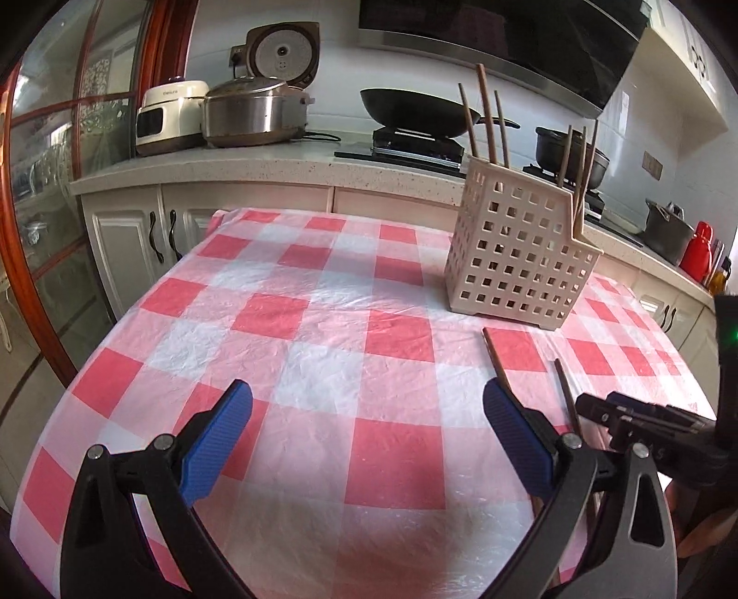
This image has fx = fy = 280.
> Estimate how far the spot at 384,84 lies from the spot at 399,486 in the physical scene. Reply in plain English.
The vector from the spot at 399,486 to the spot at 384,84 has a length of 107.5 cm.
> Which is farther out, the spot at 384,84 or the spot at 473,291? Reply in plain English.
Seen from the camera, of the spot at 384,84 and the spot at 473,291 the further one is the spot at 384,84.
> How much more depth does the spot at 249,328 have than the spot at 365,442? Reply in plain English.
The camera's distance to the spot at 249,328 is greater than its distance to the spot at 365,442 by 6.6 cm.
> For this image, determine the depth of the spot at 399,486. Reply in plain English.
The distance from the camera to the spot at 399,486 is 13.7 cm.
